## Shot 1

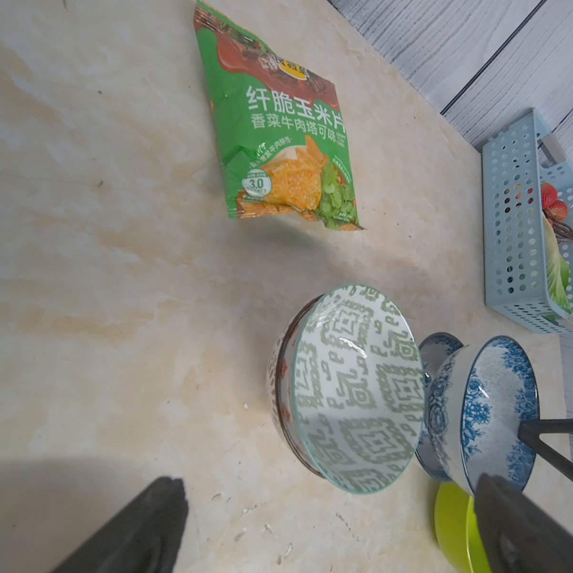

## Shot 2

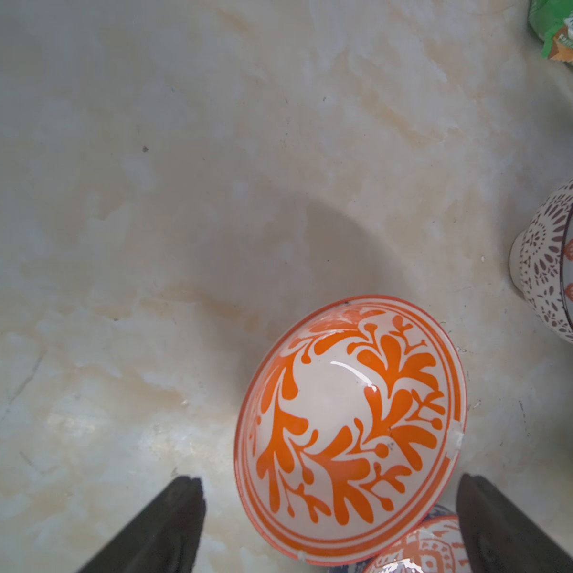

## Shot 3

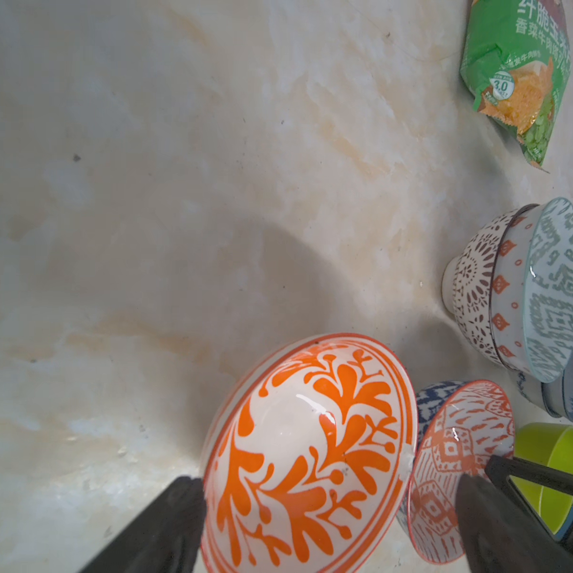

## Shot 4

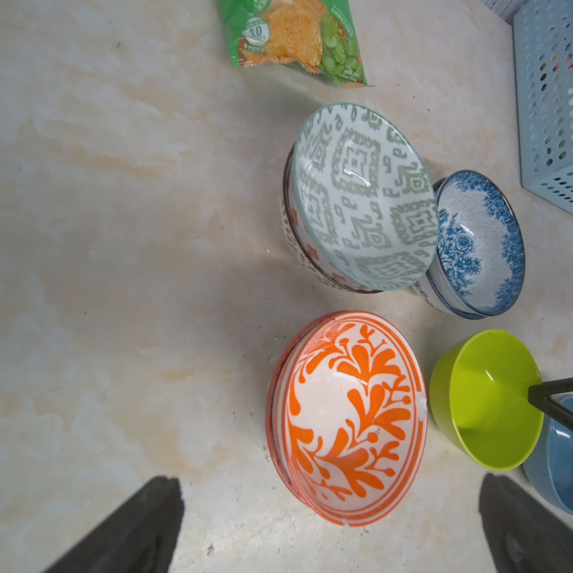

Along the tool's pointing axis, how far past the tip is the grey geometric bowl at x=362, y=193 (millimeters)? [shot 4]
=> 199mm
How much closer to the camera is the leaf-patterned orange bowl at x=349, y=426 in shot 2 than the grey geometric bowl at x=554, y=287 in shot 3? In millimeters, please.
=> 76mm
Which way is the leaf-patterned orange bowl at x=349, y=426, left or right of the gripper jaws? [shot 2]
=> right
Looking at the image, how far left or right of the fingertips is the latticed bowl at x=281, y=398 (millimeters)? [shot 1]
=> left by 19mm
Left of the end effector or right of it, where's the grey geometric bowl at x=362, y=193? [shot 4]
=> right
